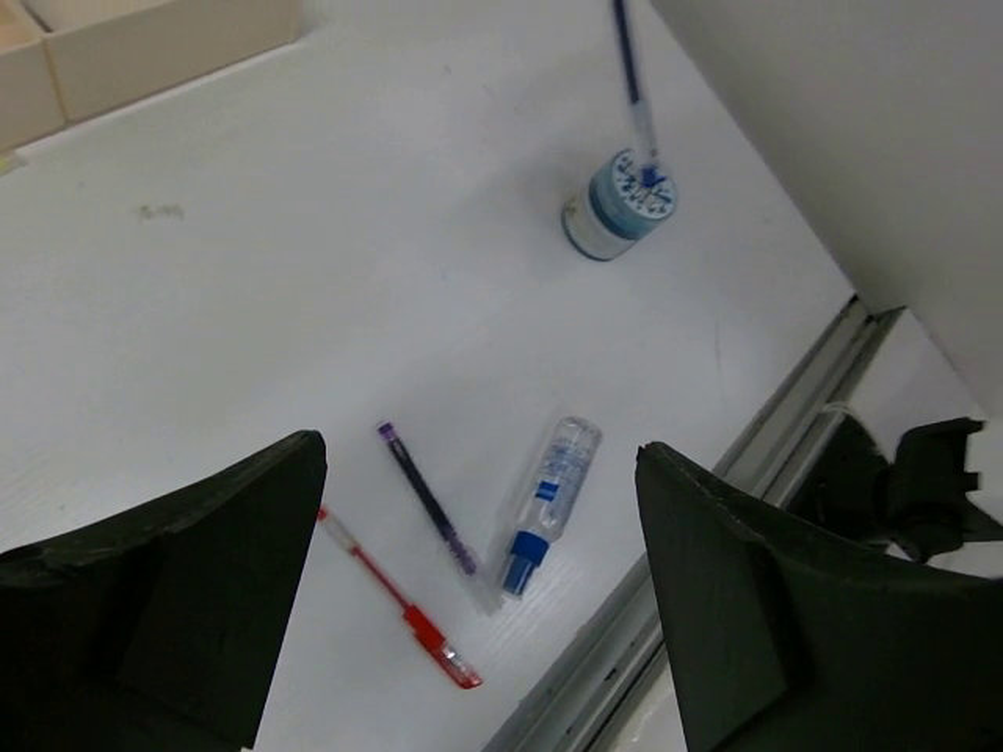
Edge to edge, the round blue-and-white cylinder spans 71 mm.
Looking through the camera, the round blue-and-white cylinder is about 465 mm away.
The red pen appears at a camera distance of 377 mm.
